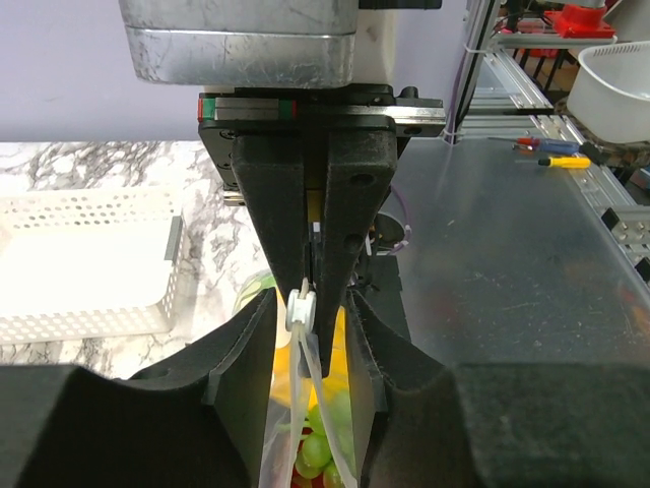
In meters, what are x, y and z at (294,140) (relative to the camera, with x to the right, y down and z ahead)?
(-0.010, -0.033, 0.120)

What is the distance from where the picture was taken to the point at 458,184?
29.29 inches

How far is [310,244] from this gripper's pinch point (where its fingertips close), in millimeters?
25

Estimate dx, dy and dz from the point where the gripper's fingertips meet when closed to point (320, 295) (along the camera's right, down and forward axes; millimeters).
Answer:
(3, 0, 17)

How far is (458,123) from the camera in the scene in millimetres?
809

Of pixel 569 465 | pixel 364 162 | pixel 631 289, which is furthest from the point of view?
pixel 631 289

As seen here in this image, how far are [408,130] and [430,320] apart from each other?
0.458 meters

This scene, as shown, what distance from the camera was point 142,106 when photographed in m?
0.774

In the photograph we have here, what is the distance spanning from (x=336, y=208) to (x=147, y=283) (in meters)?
0.516

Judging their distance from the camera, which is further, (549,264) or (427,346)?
(549,264)

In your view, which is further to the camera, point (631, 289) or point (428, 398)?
point (631, 289)

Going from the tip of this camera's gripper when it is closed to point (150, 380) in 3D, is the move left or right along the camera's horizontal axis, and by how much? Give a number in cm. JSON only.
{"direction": "left", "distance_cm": 2.4}

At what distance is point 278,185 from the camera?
0.125 m

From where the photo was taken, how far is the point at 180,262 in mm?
582

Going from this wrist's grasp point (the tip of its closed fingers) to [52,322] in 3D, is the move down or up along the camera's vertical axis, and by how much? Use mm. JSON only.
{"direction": "down", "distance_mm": 69}

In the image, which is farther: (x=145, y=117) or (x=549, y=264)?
(x=145, y=117)

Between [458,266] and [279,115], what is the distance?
546mm

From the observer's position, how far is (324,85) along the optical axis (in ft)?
0.252

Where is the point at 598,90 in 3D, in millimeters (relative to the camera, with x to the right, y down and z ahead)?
(711, -415, 1034)

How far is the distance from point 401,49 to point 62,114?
668 mm

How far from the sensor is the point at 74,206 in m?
0.593

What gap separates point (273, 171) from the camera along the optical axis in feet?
0.391

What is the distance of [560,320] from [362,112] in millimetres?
562

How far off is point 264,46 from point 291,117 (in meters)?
0.049

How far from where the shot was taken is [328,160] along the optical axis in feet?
0.389

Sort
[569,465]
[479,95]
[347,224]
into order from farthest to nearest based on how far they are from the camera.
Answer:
1. [479,95]
2. [347,224]
3. [569,465]

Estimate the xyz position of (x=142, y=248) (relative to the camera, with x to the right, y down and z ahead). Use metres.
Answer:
(-0.288, -0.001, 0.614)
